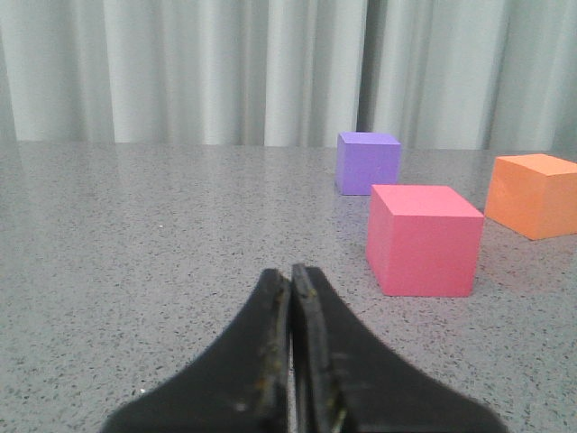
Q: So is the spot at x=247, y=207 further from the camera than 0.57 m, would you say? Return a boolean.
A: false
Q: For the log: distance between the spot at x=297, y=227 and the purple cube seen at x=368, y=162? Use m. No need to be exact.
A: 0.13 m
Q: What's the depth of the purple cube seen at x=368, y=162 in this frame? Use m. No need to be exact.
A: 0.48 m
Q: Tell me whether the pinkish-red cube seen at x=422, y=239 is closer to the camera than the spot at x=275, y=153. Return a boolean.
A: true
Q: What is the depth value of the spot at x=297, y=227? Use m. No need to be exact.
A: 0.41 m
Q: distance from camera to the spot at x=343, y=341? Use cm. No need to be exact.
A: 8 cm
